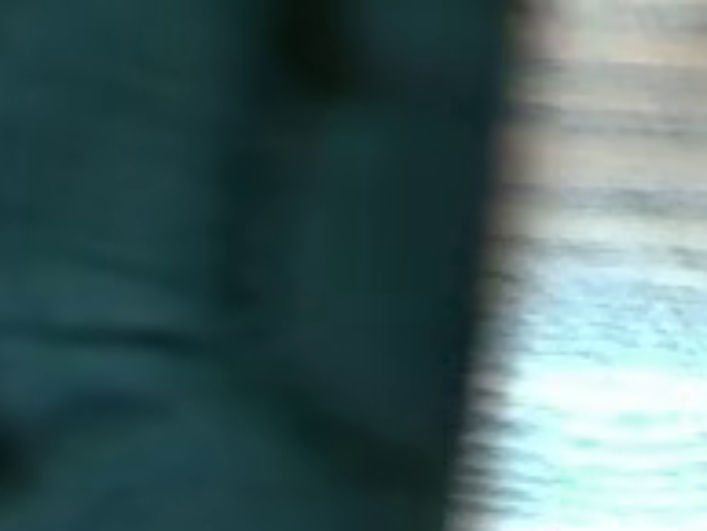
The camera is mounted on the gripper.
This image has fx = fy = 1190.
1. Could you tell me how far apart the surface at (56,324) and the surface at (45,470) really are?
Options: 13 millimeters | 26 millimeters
26 millimeters
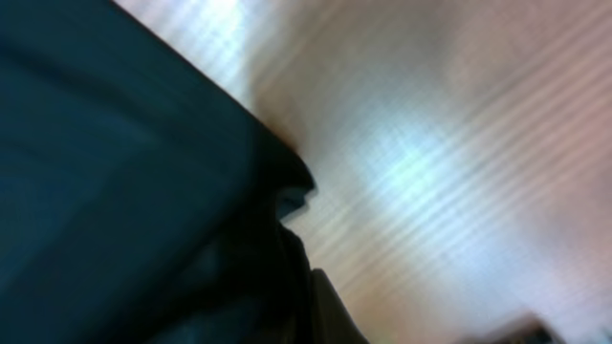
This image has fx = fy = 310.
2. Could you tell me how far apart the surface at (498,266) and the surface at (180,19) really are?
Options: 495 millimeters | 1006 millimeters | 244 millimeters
244 millimeters
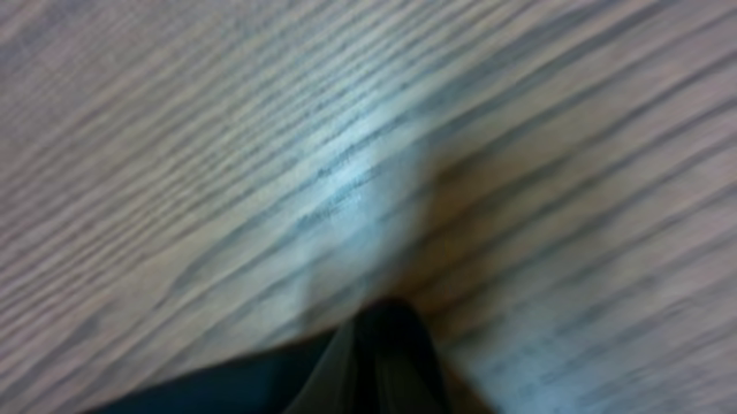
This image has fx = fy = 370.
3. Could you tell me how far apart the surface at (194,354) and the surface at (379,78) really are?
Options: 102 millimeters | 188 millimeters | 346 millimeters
102 millimeters
